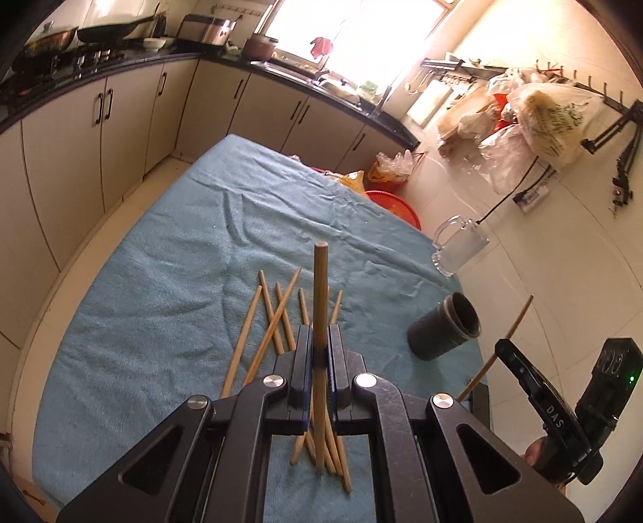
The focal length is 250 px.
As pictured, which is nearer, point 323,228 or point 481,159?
point 323,228

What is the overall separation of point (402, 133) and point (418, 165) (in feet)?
1.17

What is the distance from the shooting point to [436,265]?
0.60 metres

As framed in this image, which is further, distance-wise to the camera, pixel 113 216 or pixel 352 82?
pixel 352 82

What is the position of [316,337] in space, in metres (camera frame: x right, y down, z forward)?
(-0.001, 0.032, 0.113)

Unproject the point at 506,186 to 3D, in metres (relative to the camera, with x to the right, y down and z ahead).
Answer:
(0.611, -0.268, 0.608)

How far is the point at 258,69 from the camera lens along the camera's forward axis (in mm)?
1015

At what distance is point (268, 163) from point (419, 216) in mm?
836

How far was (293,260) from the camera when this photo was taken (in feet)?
1.17

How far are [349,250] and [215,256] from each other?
0.24 meters

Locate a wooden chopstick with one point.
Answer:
(320, 290)

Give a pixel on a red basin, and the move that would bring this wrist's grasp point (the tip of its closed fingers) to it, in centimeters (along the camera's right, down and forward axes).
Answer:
(392,203), offset (31.8, -31.6, 89.3)

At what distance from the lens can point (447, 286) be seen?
1.855 feet

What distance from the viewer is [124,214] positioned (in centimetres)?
98.4

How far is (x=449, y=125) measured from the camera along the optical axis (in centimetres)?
89.3

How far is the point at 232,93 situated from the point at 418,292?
1.43 m

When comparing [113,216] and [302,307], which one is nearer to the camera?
[302,307]

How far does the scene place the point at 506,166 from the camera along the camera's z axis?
1.941 ft

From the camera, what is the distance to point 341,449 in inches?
8.34
